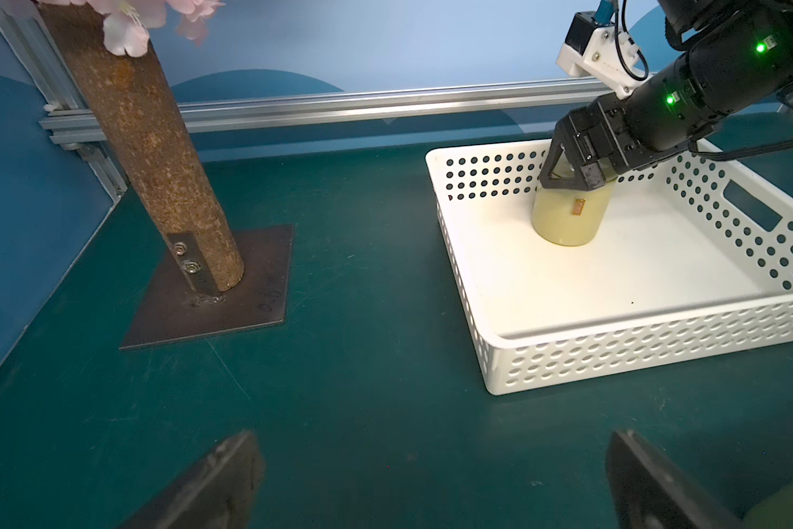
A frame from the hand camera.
Estimate how far the white perforated basket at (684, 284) sits to the left or right of the gripper tips.
Answer:
Right 25.2 centimeters.
Estimate how far the metal base plate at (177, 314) sits to the left or right of the gripper tips.
Answer:
Left 23.9 centimeters.
Estimate how far the trunk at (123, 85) sits to the left or right of the gripper tips.
Answer:
Left 20.2 centimeters.
How far forward of the tool tip is the metal base plate, along the tool axis?
Answer:
20.8 centimeters.
Guess how far the white perforated basket is from the lens.
Answer:
36.5 centimeters.
how far ahead of the gripper tips is the trunk along its axis
Answer:
18.9 centimeters.
